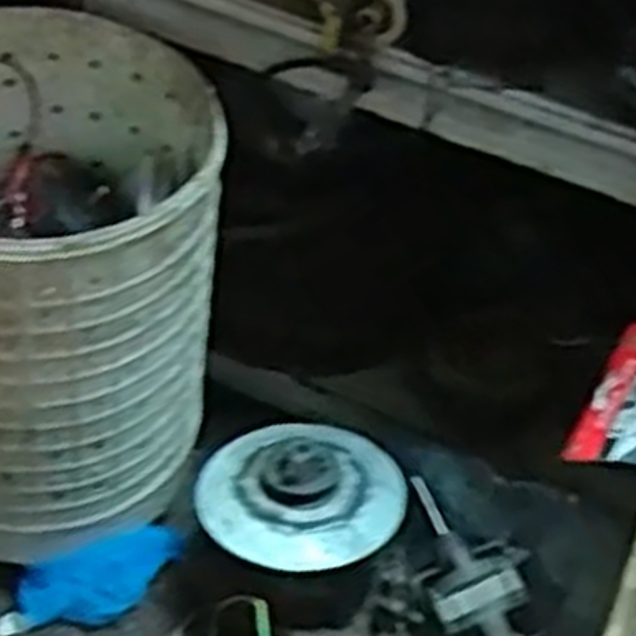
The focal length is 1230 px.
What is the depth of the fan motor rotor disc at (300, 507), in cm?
93.0
